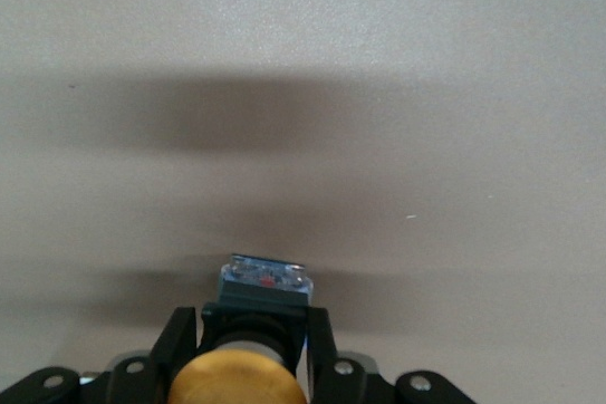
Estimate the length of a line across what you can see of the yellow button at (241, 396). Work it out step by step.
Real size ≈ 3.5 cm
Opposite edges: (169, 396), (304, 396)
Size in pixels = 304 - 169 = 135 px
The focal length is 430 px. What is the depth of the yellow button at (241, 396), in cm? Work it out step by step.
Distance from the camera = focal length × real size / size in pixels = 430 × 3.5 / 135 = 11.1 cm
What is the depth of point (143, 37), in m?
0.163
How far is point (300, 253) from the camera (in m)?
0.183
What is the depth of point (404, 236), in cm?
18.1
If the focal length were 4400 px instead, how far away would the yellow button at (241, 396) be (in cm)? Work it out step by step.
Distance from the camera = focal length × real size / size in pixels = 4400 × 3.5 / 135 = 114.1 cm
